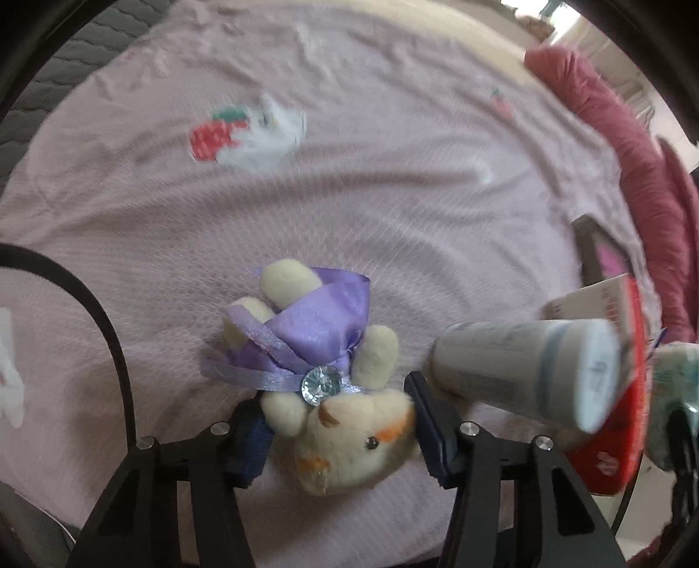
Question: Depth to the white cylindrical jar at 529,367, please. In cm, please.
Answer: 8.5 centimetres

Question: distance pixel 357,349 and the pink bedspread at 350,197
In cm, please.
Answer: 10.2 centimetres

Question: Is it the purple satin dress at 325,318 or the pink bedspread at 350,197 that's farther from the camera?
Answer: The pink bedspread

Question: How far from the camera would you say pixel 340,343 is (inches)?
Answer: 3.8 inches

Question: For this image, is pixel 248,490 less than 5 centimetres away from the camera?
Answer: No

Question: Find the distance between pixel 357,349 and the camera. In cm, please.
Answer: 10.2 centimetres

